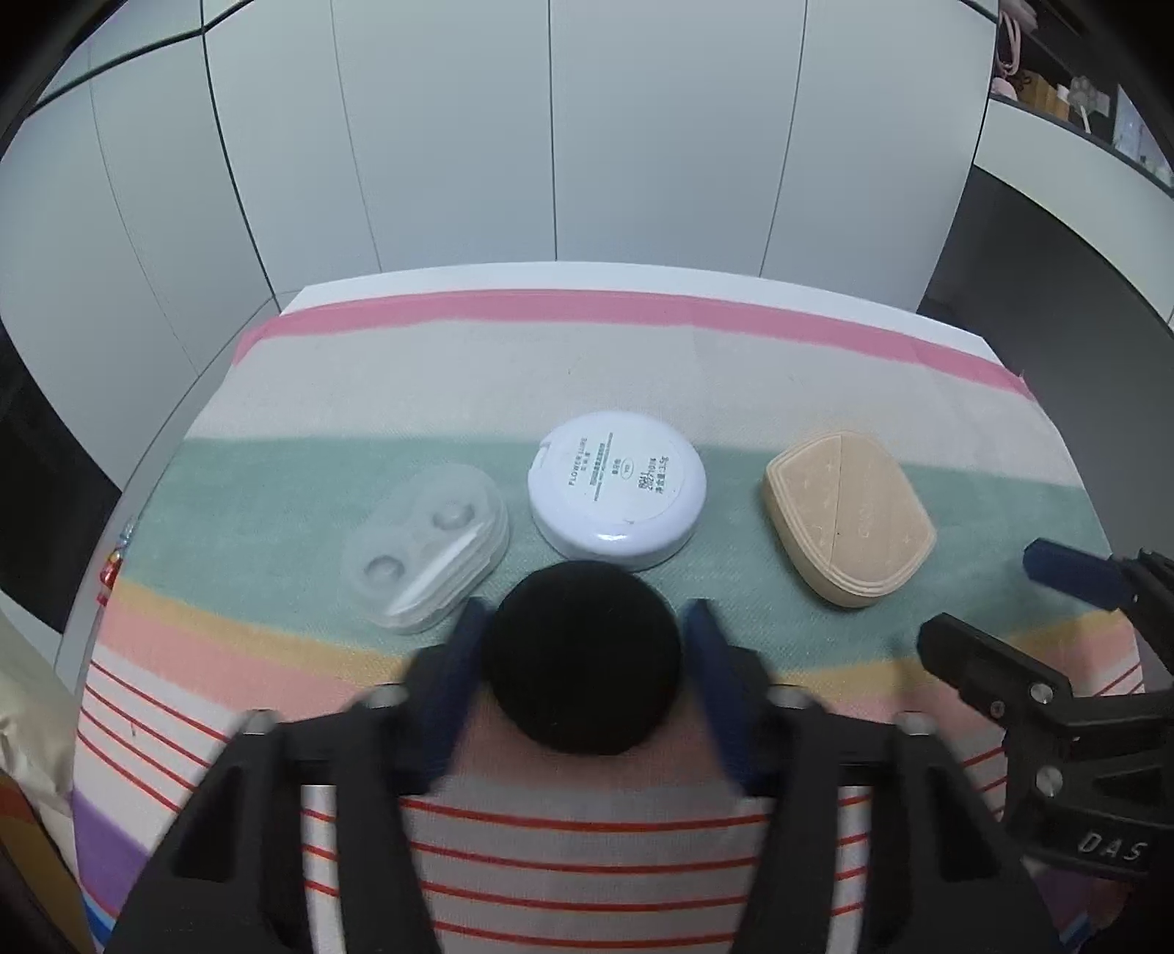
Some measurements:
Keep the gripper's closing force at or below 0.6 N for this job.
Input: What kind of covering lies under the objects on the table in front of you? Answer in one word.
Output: Tablecloth
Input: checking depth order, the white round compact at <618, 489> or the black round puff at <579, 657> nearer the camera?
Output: The black round puff, I think.
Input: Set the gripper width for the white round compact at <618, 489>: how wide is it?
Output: I'd say 52mm.
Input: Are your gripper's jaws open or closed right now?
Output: Open, with a gap between them
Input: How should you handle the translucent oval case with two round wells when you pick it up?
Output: Gently, without squeezing hard
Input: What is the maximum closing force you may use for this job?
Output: 0.6 N
